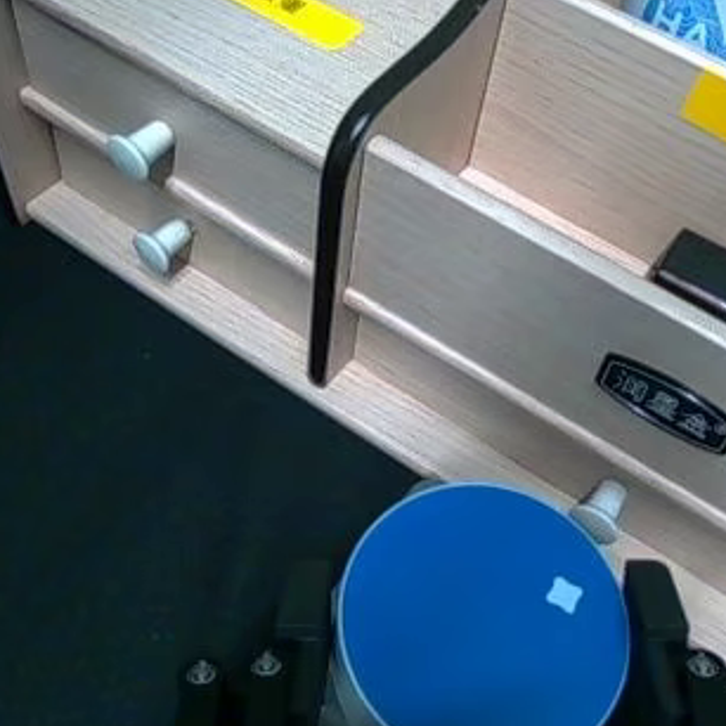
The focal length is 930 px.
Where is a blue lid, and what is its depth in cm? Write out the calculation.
Position in the image: (478, 623)
Opposite edges: (349, 563), (617, 697)
Size in the image = √((617 - 349)² + (697 - 563)²) = 300 px
Physical size ≈ 4.7 cm
Depth = focal length × physical size / size in the image = 930 × 4.7 / 300 = 14.6 cm
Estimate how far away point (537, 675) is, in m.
0.144
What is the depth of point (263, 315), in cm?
26.2
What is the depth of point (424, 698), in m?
0.140
